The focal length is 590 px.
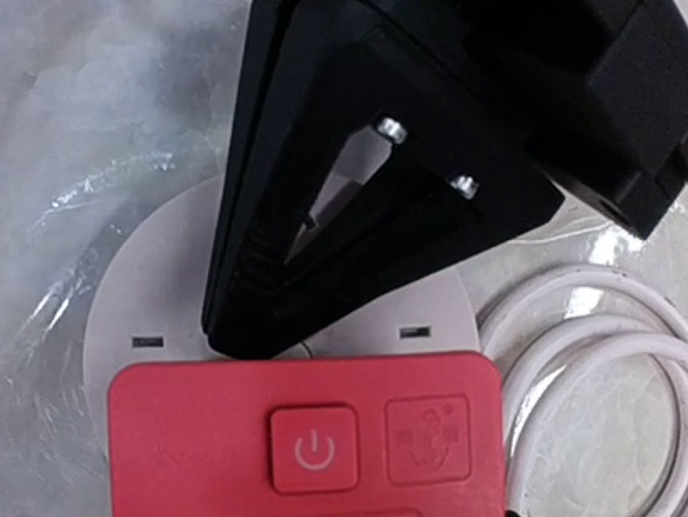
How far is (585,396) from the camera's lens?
17.9cm

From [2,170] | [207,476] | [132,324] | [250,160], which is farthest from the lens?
[2,170]

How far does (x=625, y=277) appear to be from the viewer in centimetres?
18.7

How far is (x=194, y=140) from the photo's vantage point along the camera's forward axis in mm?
177

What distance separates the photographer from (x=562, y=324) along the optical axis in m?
0.181

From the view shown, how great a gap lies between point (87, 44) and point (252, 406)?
0.506ft

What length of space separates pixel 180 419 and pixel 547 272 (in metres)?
0.139

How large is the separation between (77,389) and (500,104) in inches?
5.47

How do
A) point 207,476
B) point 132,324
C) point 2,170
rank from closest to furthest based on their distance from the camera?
point 207,476, point 132,324, point 2,170

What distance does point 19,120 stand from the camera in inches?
6.71

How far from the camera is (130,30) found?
0.591 feet

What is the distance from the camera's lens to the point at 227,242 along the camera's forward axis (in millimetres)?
117

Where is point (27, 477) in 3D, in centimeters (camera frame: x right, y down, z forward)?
(-9.5, 6.7, 15.3)

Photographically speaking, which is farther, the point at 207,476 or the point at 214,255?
the point at 214,255

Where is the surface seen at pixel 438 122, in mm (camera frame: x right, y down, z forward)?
(16, -23, 96)

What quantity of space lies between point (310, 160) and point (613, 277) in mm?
133

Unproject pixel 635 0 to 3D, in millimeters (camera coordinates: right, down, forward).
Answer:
(38, -33, 65)

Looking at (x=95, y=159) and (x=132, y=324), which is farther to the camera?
(x=95, y=159)

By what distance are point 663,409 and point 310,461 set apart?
0.517ft

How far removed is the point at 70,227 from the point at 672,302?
204 mm

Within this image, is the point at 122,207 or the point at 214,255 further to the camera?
the point at 122,207

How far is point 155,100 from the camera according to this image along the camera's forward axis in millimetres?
177

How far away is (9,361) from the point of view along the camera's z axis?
15.8 centimetres
